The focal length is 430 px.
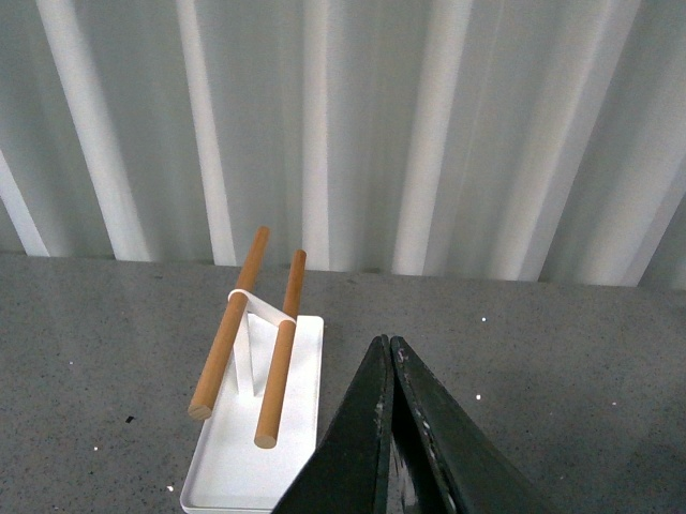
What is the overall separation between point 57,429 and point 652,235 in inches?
30.84

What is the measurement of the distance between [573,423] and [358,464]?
0.475 metres

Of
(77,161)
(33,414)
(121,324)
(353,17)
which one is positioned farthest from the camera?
(77,161)

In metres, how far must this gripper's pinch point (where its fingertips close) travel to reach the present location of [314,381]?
0.388

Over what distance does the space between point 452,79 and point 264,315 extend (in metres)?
0.362

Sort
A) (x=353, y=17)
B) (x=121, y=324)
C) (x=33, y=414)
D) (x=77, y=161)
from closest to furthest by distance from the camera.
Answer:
1. (x=33, y=414)
2. (x=353, y=17)
3. (x=121, y=324)
4. (x=77, y=161)

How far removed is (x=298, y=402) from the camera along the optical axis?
448 millimetres

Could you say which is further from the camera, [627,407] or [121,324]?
[121,324]

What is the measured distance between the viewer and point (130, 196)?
2.001ft

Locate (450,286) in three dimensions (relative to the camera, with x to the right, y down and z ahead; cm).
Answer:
(16.5, 3.5, 65.6)

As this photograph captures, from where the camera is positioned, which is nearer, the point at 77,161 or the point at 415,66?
the point at 415,66

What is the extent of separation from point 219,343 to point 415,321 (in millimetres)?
323

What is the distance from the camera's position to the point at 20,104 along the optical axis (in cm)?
56.2

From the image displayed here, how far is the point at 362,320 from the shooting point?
575 millimetres

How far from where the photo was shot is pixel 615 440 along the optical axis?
1.415 feet

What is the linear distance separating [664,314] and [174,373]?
0.680 metres

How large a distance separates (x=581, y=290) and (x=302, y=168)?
0.472 metres

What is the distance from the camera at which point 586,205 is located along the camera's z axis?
2.130 feet

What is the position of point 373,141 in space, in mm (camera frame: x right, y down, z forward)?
(42, -167, 585)

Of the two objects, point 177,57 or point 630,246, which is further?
point 630,246

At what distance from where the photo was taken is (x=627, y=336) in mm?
577

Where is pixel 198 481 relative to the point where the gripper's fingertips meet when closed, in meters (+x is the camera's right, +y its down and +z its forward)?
(-0.135, 0.169, 0.269)

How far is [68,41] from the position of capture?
0.490 meters

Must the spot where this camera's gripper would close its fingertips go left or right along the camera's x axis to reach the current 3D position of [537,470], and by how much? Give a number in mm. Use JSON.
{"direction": "right", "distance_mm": 173}

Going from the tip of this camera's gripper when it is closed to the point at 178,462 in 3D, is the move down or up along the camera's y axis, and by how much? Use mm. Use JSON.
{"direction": "down", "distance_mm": 158}

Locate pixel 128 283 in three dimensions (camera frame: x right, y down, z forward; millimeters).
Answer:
(-314, 28, 623)

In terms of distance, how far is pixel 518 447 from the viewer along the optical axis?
1.370 ft
